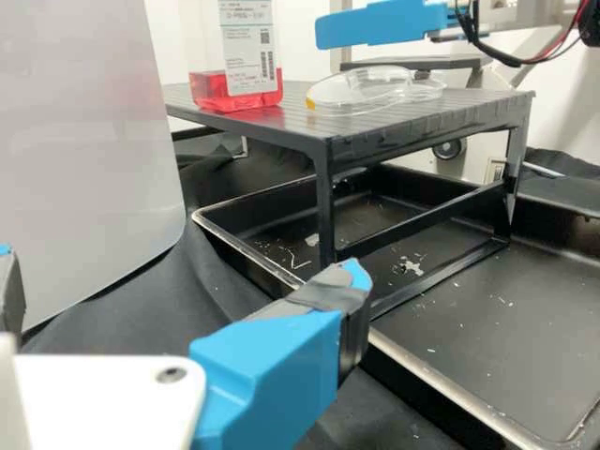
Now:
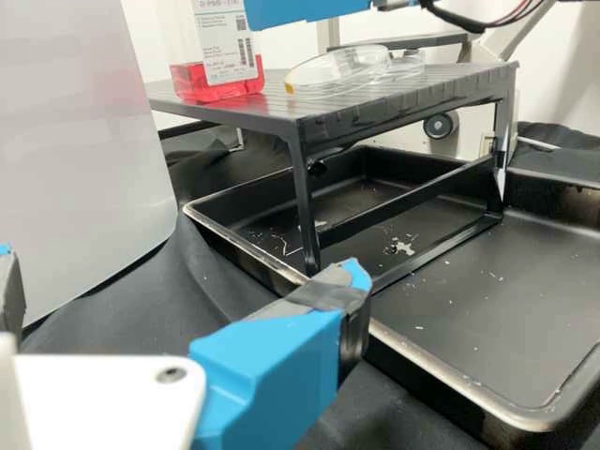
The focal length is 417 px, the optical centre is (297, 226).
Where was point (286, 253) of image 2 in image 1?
[294, 266]
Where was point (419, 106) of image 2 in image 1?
[441, 130]
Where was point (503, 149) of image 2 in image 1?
[515, 175]
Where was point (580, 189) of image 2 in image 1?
[588, 219]
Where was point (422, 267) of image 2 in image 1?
[431, 288]
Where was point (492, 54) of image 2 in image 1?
[504, 82]
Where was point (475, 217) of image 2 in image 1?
[483, 241]
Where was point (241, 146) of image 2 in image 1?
[245, 153]
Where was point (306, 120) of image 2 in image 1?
[334, 139]
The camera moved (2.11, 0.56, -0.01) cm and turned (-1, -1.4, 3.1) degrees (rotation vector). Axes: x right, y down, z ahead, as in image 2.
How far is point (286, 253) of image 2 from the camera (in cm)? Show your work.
Same point in image 1: (294, 266)
Lens distortion: small
With the camera's turn undone = (294, 266) rotated by (1, 1.4, -3.1) degrees = (306, 259)
Parallax in x = 306 − 286 = 20 px
Pixels from centre = 306 − 297 = 9 px
Depth = (focal length × move right − pixels from centre × move ahead) ÷ parallax = (417 × 2.11 − 9 × (-0.01)) ÷ 20 = (879.87 − (-0.09)) ÷ 20 = 879.96 ÷ 20 = 44.0 cm
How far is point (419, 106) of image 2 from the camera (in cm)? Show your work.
Same point in image 1: (441, 130)
Lens distortion: small
With the camera's turn undone = (441, 130) rotated by (1, 1.4, -3.1) degrees = (447, 113)
Parallax in x = 447 − 419 = 28 px
Pixels from centre = 447 − 297 = 150 px
Depth = (focal length × move right − pixels from centre × move ahead) ÷ parallax = (417 × 2.11 − 150 × (-0.01)) ÷ 28 = (879.87 − (-1.5)) ÷ 28 = 881.37 ÷ 28 = 31.5 cm
